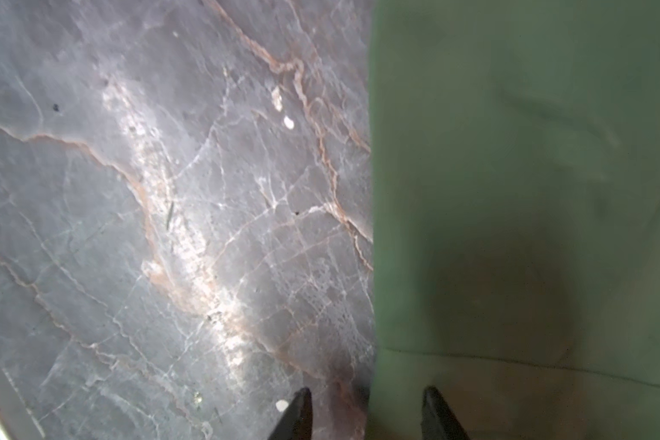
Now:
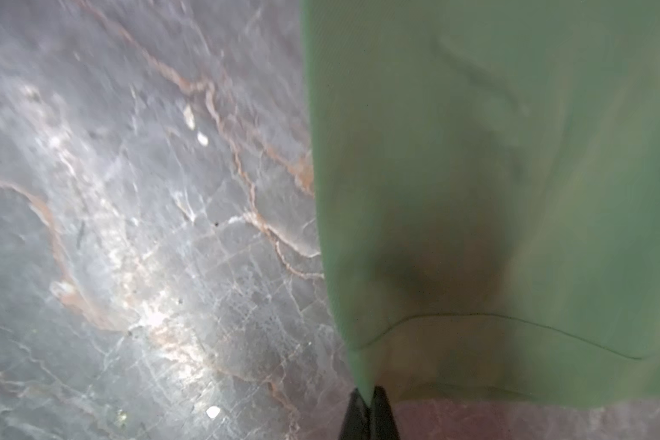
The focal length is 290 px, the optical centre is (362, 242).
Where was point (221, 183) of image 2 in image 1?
[304, 170]
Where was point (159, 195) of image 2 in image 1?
[244, 180]
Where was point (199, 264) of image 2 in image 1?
[278, 253]
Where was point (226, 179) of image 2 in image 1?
[309, 166]
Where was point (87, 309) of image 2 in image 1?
[172, 290]
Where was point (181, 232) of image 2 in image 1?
[263, 219]
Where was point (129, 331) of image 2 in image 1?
[208, 316]
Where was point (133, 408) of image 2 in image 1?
[208, 392]
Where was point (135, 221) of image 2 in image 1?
[220, 205]
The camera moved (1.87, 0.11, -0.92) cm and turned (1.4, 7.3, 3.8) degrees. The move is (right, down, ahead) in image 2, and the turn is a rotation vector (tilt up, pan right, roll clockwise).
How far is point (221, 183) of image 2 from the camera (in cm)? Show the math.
In image 1: (304, 170)
Lens distortion: small
With the camera's turn undone = (304, 170) rotated by (-1.4, -7.3, -3.8) degrees = (260, 180)
Shift in x = 260 - 221 = 39 px
Pixels from centre = 260 - 362 = -102 px
Depth = (focal length * move right - pixels from centre * move ahead) / shift = (290 * 1.87 - (-102) * (-0.92)) / 39 = (542.3 - 93.84) / 39 = 448.46 / 39 = 11.5 cm
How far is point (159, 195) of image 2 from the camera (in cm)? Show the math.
In image 1: (244, 180)
Lens distortion: small
With the camera's turn undone = (244, 180) rotated by (-1.4, -7.3, -3.8) degrees = (195, 193)
Shift in x = 195 - 159 = 36 px
Pixels from centre = 195 - 362 = -167 px
Depth = (focal length * move right - pixels from centre * move ahead) / shift = (290 * 1.87 - (-167) * (-0.92)) / 36 = (542.3 - 153.64) / 36 = 388.66 / 36 = 10.8 cm
